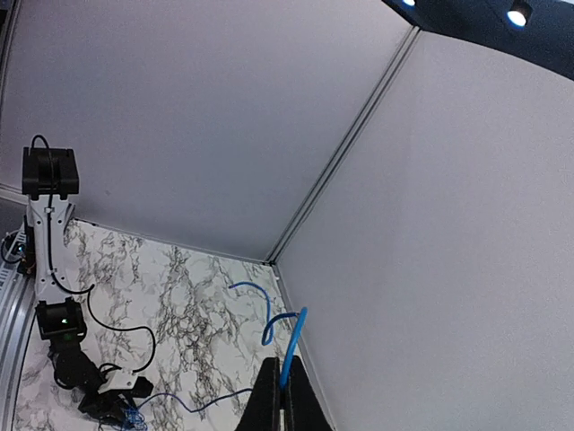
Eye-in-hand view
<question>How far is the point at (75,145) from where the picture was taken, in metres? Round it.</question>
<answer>I'd say 0.73 m.</answer>
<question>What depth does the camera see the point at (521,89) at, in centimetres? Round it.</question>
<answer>It's 47 cm away.</answer>
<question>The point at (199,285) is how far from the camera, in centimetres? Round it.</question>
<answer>It's roughly 86 cm from the lens.</answer>
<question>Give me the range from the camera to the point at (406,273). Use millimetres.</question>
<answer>Looks like 650 mm.</answer>
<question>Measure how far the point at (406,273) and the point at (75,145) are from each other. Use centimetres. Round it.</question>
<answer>Around 93 cm.</answer>
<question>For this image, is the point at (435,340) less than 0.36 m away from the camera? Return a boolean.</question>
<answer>False</answer>
